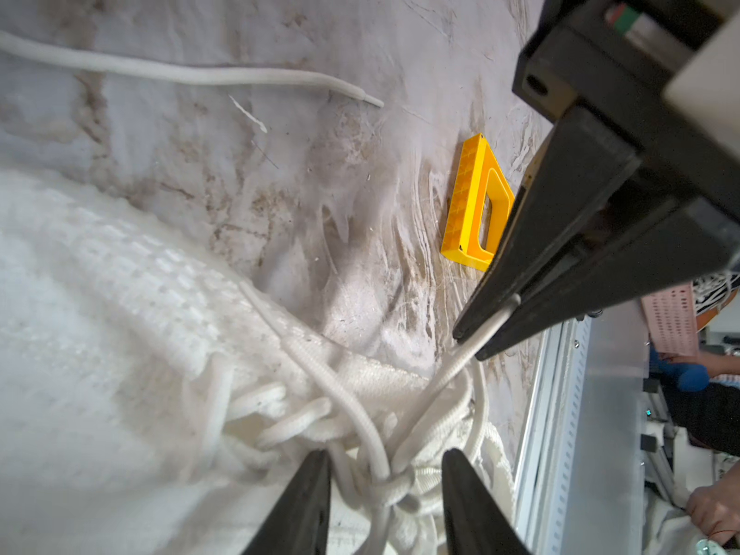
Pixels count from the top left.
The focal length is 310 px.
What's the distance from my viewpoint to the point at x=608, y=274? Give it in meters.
~0.085 meters

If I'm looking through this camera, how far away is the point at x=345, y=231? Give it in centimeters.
~16.7 centimeters

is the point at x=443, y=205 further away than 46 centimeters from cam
no

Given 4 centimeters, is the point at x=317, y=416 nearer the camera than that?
no

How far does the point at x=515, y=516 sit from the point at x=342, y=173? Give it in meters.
~0.297 meters

